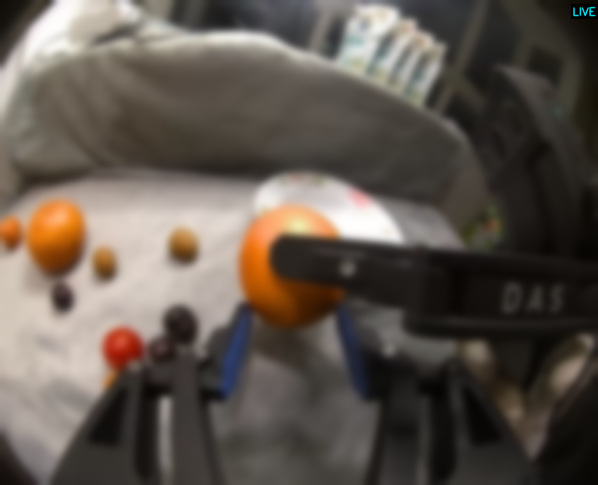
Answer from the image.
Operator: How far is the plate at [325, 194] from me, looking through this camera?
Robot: 307 millimeters
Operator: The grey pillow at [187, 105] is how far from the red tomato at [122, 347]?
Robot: 250 millimeters
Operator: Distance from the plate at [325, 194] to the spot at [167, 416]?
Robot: 301 millimeters
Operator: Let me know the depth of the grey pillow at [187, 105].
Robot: 206 millimeters
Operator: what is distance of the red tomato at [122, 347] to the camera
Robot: 103 millimeters
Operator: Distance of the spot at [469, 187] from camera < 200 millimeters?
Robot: no
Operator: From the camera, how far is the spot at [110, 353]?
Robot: 97 millimeters
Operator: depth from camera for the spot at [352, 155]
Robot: 330 millimeters
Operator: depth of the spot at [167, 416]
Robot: 99 millimeters
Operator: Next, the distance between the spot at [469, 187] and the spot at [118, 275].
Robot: 747 millimeters
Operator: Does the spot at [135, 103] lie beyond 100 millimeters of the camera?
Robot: yes
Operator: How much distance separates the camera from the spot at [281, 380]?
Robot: 142 millimeters
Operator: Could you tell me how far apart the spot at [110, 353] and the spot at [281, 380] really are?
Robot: 118 millimeters
